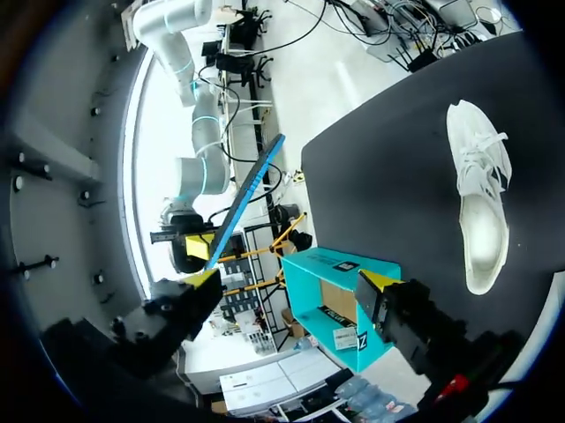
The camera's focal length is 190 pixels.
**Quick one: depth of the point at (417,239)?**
Relative to the camera, the point at (417,239) sits at a depth of 0.327 m.

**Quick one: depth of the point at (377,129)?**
Relative to the camera, the point at (377,129) sits at a depth of 0.377 m.

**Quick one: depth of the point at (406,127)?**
Relative to the camera, the point at (406,127) sits at a depth of 0.303 m.

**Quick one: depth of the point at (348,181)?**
Relative to the camera, the point at (348,181) sits at a depth of 0.512 m.

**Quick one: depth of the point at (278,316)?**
Relative to the camera, the point at (278,316) sits at a depth of 3.196 m.

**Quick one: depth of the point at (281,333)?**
Relative to the camera, the point at (281,333) sits at a depth of 3.124 m.

